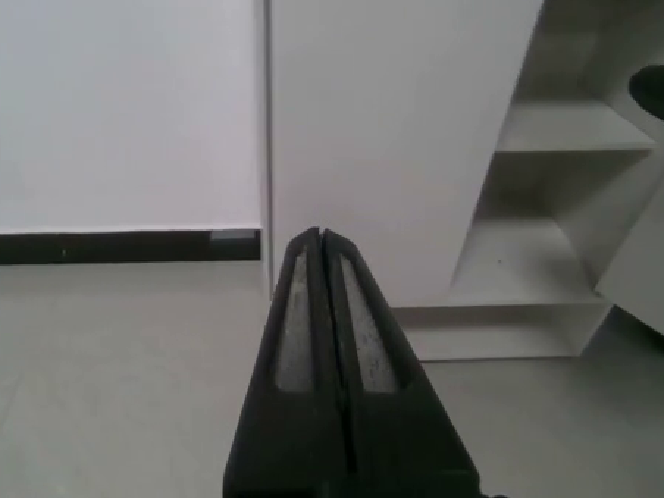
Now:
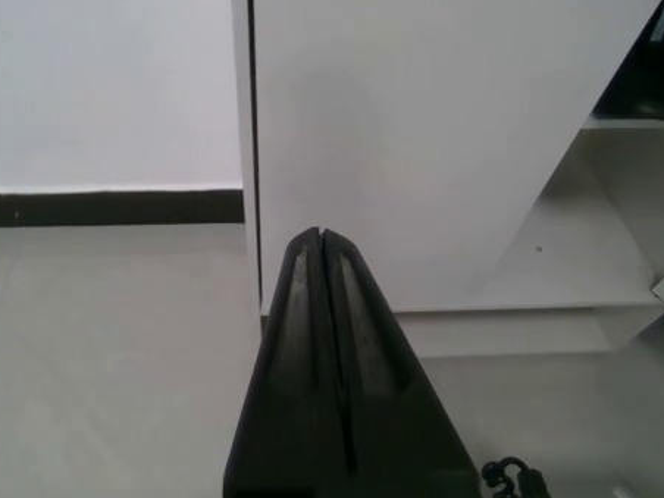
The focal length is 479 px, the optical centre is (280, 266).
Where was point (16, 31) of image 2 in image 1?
[87, 101]
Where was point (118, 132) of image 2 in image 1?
[156, 180]
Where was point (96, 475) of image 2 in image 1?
[132, 454]
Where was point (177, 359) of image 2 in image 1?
[200, 363]
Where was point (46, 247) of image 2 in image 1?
[88, 278]
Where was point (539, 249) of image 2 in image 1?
[498, 260]
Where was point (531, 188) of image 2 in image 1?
[472, 190]
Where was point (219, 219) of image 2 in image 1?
[237, 257]
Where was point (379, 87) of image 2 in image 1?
[357, 113]
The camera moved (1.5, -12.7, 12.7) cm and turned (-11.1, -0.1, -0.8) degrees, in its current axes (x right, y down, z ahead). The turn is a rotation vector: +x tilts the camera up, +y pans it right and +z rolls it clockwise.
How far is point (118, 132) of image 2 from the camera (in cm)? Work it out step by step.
In image 1: (156, 180)
Lens distortion: small
Corrected for the turn = (156, 180) rotated by (11.1, 0.1, 0.8) degrees = (152, 78)
Shift in y = 78 - 132 = -54 px
Pixels from centre = 78 - 266 = -188 px
Depth = (focal length * move down - pixels from centre * move ahead) / shift = (479 * (-12.7) - (-188) * 12.7) / (-54) = (-6083.3 - (-2387.6)) / (-54) = -3695.7 / (-54) = 68.4 cm
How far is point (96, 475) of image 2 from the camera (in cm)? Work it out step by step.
In image 1: (132, 454)
Lens distortion: small
Corrected for the turn = (132, 454) rotated by (11.1, 0.1, 0.8) degrees = (139, 351)
Shift in y = 351 - 475 = -124 px
Pixels from centre = 351 - 266 = 85 px
Depth = (focal length * move down - pixels from centre * move ahead) / shift = (479 * (-12.7) - 85 * 12.7) / (-124) = (-6083.3 - 1079.5) / (-124) = -7162.8 / (-124) = 57.8 cm
